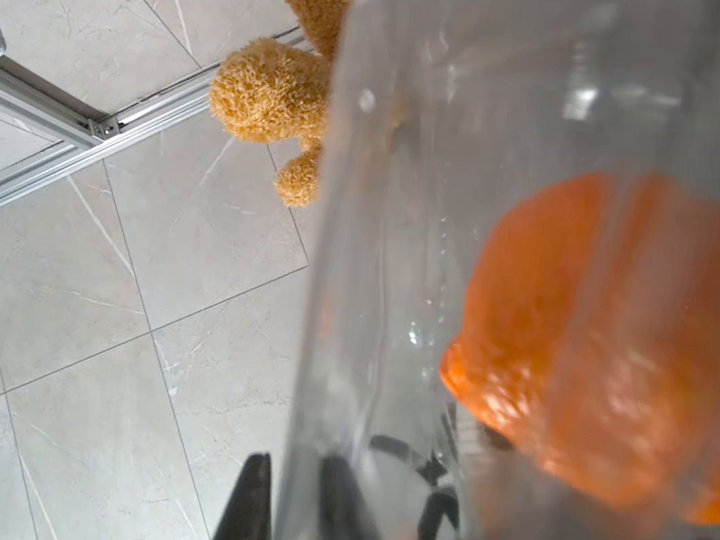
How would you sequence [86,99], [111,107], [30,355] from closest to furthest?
[86,99], [111,107], [30,355]

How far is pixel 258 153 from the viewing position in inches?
25.03

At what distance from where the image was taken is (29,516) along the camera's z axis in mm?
640

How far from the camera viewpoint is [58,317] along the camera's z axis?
2.110 feet

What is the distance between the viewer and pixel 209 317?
0.634 meters

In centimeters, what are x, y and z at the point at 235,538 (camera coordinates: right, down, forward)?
(-2.0, 3.8, 7.3)

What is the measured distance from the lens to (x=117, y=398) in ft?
2.091

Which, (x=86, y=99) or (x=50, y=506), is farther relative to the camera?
(x=50, y=506)

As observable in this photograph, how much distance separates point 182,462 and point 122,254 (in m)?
0.286

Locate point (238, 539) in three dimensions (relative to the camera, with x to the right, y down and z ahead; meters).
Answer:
(-0.019, 0.038, 0.073)

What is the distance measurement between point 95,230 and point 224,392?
298 millimetres

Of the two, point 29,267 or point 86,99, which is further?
point 29,267

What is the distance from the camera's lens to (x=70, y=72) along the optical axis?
0.491 m

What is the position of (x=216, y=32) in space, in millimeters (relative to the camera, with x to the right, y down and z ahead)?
(-186, -285, 541)

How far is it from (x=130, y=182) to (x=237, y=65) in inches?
16.43

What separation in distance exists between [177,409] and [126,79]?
16.86 inches

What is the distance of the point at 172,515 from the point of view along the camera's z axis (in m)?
0.632

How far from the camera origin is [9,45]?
0.414 m

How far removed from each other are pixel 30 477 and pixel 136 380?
20.8 cm

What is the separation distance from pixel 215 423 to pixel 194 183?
0.317 metres

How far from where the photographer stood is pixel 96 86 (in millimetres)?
540

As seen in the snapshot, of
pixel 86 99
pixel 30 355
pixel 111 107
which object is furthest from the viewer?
pixel 30 355
